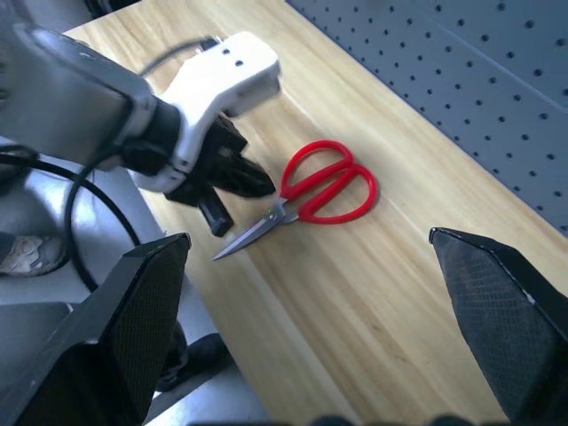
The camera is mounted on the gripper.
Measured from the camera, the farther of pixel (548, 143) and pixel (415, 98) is pixel (415, 98).
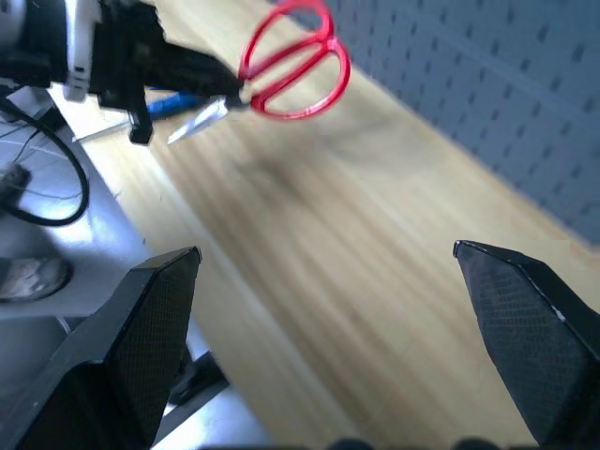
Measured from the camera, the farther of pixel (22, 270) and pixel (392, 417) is pixel (22, 270).
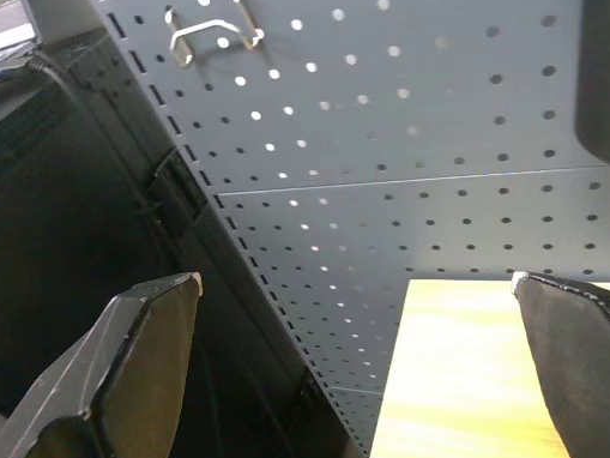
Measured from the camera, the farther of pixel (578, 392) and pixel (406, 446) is pixel (406, 446).
